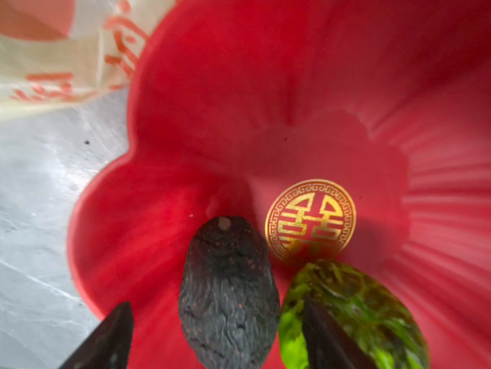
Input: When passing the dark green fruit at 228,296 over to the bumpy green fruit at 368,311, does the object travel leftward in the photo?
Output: no
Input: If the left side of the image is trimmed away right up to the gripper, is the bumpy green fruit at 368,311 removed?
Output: no
